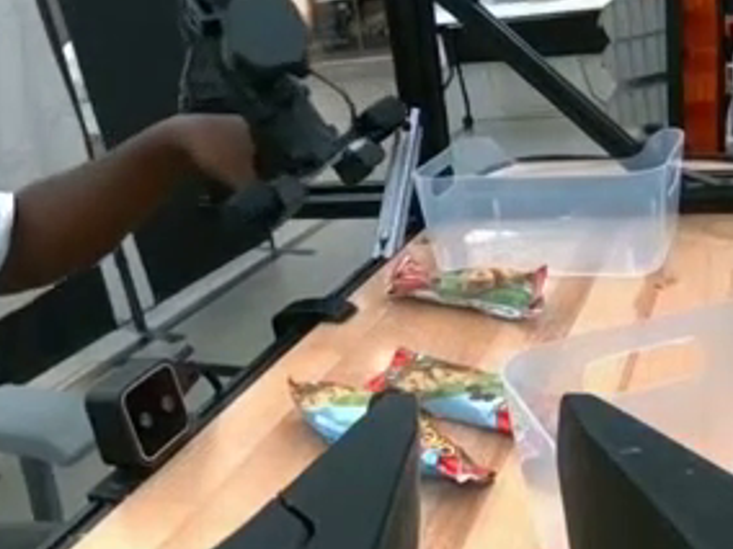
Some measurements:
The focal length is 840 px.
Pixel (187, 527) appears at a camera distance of 40.5 centimetres.
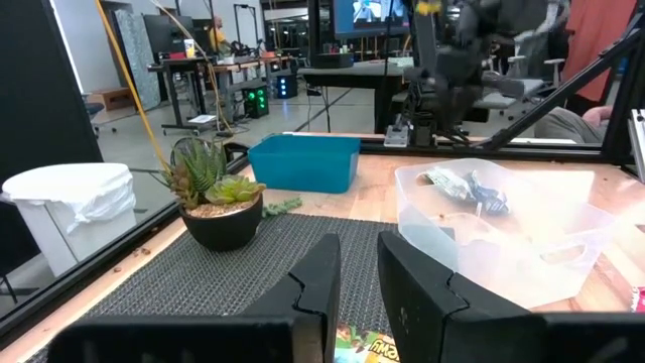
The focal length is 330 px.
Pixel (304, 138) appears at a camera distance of 64.9 centimetres.
